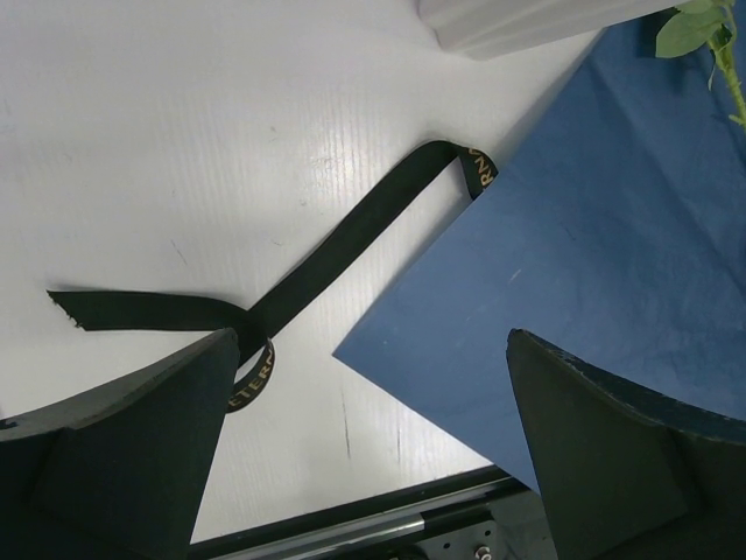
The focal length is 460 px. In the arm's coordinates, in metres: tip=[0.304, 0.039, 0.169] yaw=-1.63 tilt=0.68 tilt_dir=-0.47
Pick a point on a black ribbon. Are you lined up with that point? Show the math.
Black ribbon: pixel (97, 309)
Going straight down, the gripper lands at: (301, 252)
Gap right in the picture ~ -0.121 m
Gap up in the picture ~ -0.027 m
Picture right, in the arm's axes = (cos(yaw), sin(yaw)) = (cos(-1.63), sin(-1.63)) = (-0.059, -0.998)
Picture up, in the arm's axes = (-sin(yaw), cos(yaw)) = (0.998, -0.059)
Move = gap right * picture right + gap up * picture up = -0.121 * (-0.059, -0.998) + (-0.027) * (0.998, -0.059) = (-0.020, 0.122) m
Goal = tip + move = (0.304, 0.039) + (-0.020, 0.122) = (0.284, 0.161) m
Length of the move = sqrt((-0.020)**2 + 0.122**2) = 0.124 m
Lined up (within 0.02 m)? 0.124 >= 0.02, so no
